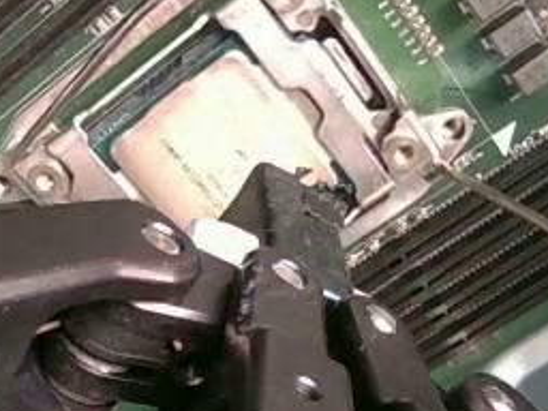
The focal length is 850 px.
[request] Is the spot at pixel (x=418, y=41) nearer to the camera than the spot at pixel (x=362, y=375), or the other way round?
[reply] The spot at pixel (x=362, y=375).
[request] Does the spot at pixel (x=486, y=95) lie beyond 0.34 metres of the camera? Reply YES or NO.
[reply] NO.
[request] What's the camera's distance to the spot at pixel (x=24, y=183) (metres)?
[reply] ~0.198 metres.
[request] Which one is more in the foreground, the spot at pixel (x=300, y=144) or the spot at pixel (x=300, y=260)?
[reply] The spot at pixel (x=300, y=260).
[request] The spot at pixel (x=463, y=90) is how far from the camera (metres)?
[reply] ~0.202 metres.
